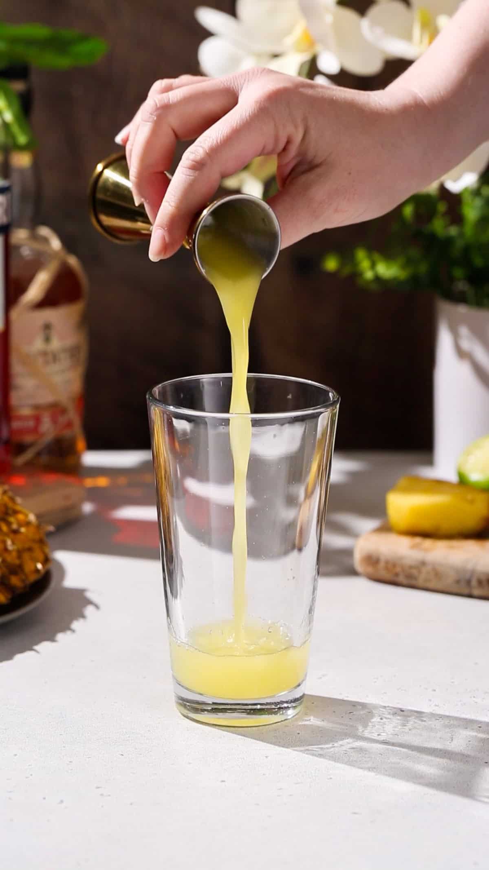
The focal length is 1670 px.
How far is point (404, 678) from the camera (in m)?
0.784
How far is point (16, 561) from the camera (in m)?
0.821
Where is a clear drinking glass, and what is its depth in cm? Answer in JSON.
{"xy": [280, 546], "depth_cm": 72.2}
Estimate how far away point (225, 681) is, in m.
0.719
